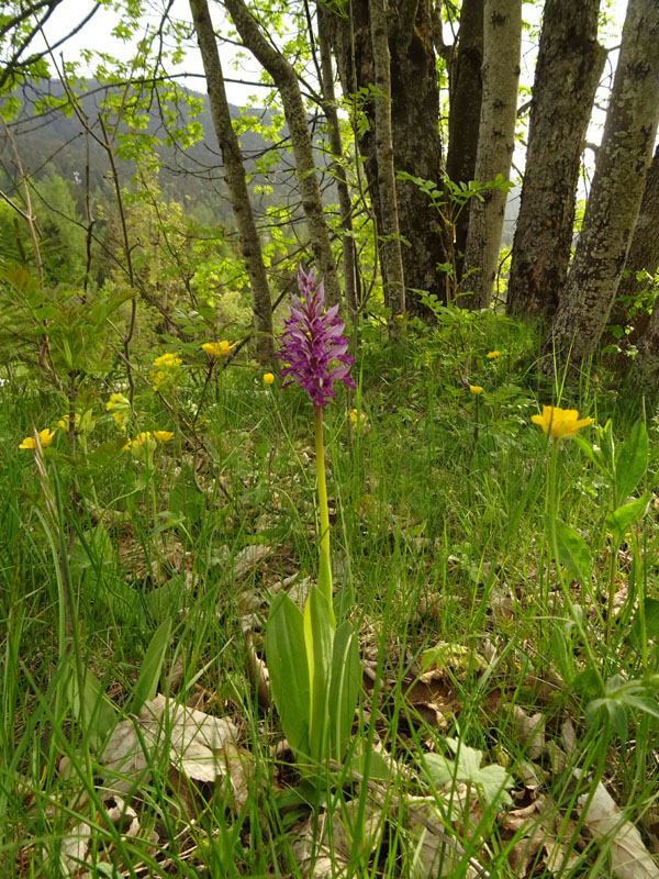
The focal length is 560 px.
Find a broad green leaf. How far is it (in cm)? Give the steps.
Pixel: (317, 667)
Edges: (315, 586), (320, 761)
Size in the image = √((320 − 315)² + (761 − 586)²) = 175 px
Actual size ≈ 10.6 cm
Depth = focal length × actual size ÷ size in the image = 560 × 10.6 ÷ 175 = 33.9 cm
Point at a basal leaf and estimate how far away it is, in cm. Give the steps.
Pixel: (288, 671)
Edges: (281, 592), (299, 755)
Size in the image = √((299 − 281)² + (755 − 592)²) = 164 px
Actual size ≈ 10.0 cm
Depth = focal length × actual size ÷ size in the image = 560 × 10.0 ÷ 164 = 34.1 cm
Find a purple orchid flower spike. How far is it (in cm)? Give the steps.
Pixel: (314, 343)
Edges: (301, 266), (322, 405)
Size in the image = √((322 − 301)² + (405 − 266)²) = 141 px
Actual size ≈ 9.1 cm
Depth = focal length × actual size ÷ size in the image = 560 × 9.1 ÷ 141 = 36.1 cm
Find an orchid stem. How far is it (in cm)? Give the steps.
Pixel: (322, 507)
Edges: (317, 405), (331, 605)
Size in the image = √((331 − 317)² + (605 − 405)²) = 200 px
Actual size ≈ 12.5 cm
Depth = focal length × actual size ÷ size in the image = 560 × 12.5 ÷ 200 = 35.0 cm
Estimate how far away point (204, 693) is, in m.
0.43
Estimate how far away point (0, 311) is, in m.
0.45
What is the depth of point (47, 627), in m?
0.46
